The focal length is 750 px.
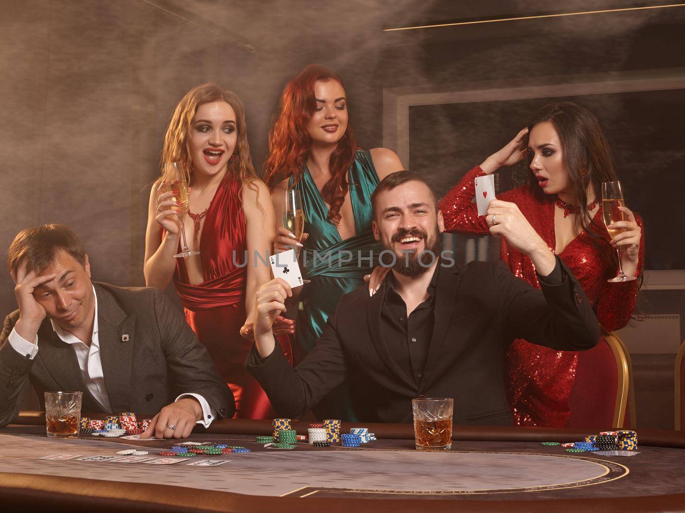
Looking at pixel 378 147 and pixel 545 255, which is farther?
pixel 378 147

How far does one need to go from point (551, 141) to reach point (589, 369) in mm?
752

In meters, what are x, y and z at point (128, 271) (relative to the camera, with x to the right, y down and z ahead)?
(-0.84, 0.06, 2.93)

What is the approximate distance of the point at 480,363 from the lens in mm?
2190

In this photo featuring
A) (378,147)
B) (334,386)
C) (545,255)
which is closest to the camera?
(545,255)

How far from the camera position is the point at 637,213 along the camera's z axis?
240 cm

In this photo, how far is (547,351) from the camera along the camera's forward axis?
233 cm

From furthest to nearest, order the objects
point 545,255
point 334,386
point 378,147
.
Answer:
point 378,147, point 334,386, point 545,255

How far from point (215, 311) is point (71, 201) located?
87cm

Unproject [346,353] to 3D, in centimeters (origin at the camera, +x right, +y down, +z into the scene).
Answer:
(1, 30, 229)

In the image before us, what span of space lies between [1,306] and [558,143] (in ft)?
7.80

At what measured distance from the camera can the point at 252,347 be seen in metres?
2.07

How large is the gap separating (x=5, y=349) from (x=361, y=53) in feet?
5.20

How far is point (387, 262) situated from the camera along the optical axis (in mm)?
2512

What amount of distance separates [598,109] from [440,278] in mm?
780

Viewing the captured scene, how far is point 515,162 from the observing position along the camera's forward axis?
8.20ft

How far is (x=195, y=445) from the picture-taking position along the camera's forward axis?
1.50m

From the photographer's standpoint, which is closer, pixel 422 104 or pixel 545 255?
pixel 545 255

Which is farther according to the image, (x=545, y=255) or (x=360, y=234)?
(x=360, y=234)

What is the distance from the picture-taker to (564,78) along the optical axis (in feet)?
8.21

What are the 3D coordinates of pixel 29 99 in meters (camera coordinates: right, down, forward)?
(-1.37, -0.69, 3.28)

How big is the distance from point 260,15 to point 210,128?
0.53 m

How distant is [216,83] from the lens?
2.89 meters
